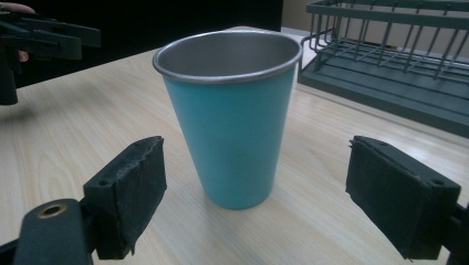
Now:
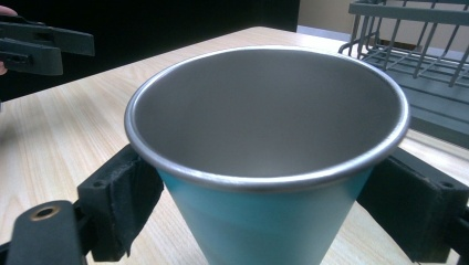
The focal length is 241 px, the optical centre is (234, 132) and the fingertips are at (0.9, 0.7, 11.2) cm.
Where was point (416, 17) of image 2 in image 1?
[357, 15]
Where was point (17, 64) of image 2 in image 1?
[47, 50]
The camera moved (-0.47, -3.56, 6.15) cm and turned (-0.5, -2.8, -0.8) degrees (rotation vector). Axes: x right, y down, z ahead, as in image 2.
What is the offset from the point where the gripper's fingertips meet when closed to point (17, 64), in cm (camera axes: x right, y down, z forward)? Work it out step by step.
In image 1: (47, 50)
Lens distortion: small
Without the rotation = (47, 50) rotated by (0.5, 2.8, 0.8) degrees = (66, 48)
Shift in x = 66 - 17 = 49 px
Pixels from centre = 66 - 234 = -168 px
Depth = (focal length · move right - pixels from centre · move ahead) / shift = (241 · (-0.47) - (-168) · 6.15) / 49 = (-113.27 - (-1033.2)) / 49 = 919.93 / 49 = 18.8 cm
Right of the camera ≈ -17.1 cm
Down from the camera ≈ -5.3 cm
Offset = (right, down, depth) - fingertips = (-17.1, -5.3, 18.8) - (0.9, 0.7, 11.2) = (-18.0, -6.0, 7.6) cm
If I closed now, would that point be between the fingertips? no
